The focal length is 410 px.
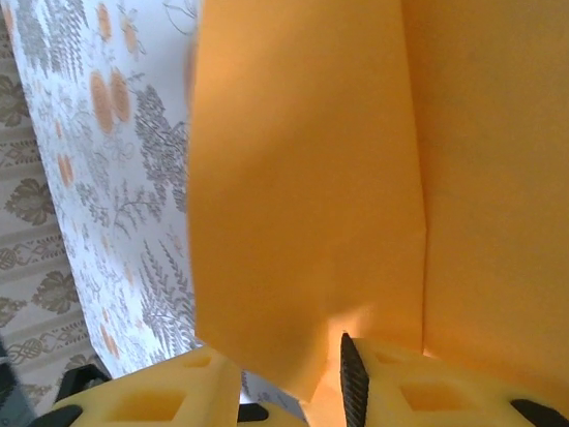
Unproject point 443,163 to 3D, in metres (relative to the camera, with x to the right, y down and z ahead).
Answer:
(0.032, -0.010, 0.080)

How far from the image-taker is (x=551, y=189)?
0.215 ft

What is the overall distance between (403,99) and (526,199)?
0.094 ft

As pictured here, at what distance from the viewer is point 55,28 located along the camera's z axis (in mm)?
306

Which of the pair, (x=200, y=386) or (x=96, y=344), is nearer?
(x=200, y=386)

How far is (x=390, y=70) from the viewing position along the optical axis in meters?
0.076

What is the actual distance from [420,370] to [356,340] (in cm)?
1.7

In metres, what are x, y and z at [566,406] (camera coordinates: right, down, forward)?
(0.051, 0.035, 0.073)

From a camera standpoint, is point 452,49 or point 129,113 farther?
point 129,113

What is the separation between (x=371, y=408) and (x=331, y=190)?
0.131ft

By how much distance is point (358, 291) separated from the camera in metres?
0.090

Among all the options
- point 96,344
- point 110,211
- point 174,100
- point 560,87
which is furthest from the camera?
point 96,344

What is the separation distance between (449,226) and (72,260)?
22.53 inches

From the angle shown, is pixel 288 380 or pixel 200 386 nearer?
pixel 200 386

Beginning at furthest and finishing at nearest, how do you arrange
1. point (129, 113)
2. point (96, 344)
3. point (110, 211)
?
point (96, 344)
point (110, 211)
point (129, 113)

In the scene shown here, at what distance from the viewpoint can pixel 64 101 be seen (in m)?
0.345

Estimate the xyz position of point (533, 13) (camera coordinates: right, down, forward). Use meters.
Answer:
(0.039, -0.031, 0.061)

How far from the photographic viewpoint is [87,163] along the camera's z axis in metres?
0.332

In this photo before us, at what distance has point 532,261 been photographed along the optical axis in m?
0.071

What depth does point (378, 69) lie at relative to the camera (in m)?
0.076

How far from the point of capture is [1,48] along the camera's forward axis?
53.4 cm

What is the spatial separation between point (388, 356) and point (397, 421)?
0.023 metres

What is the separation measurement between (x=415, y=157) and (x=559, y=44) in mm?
31
